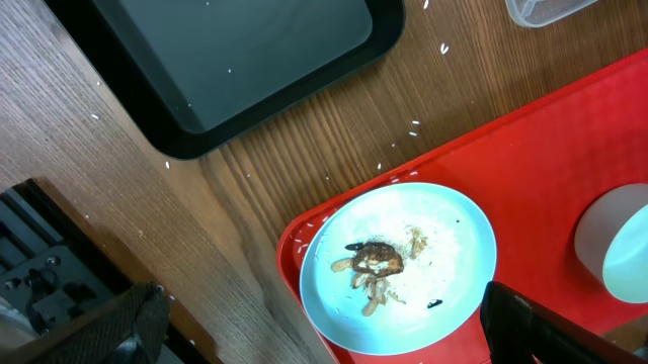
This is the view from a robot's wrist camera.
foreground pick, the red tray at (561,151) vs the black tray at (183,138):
The black tray
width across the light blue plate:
18.3 centimeters
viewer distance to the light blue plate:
33.6 centimeters
